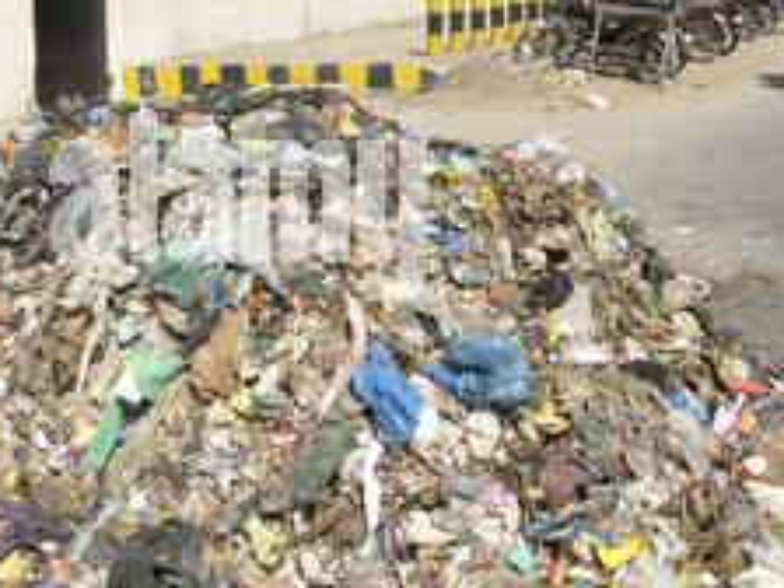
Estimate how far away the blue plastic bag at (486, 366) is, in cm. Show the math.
Opposite edges: (427, 372), (533, 373)
Actual span ~ 38.4 cm
Span in pixels = sqrt((533 - 427)**2 + (373 - 372)**2) = 106 px
Focal length ~ 1200 px
Distance from the camera = focal length * actual span / span in pixels = 1200 * 38.4 / 106 = 434.7 cm
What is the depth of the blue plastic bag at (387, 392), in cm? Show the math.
Opposite edges: (365, 350), (416, 438)
Actual span ~ 35.4 cm
Span in pixels = sqrt((416 - 365)**2 + (438 - 350)**2) = 102 px
Distance from the camera = focal length * actual span / span in pixels = 1200 * 35.4 / 102 = 416.5 cm
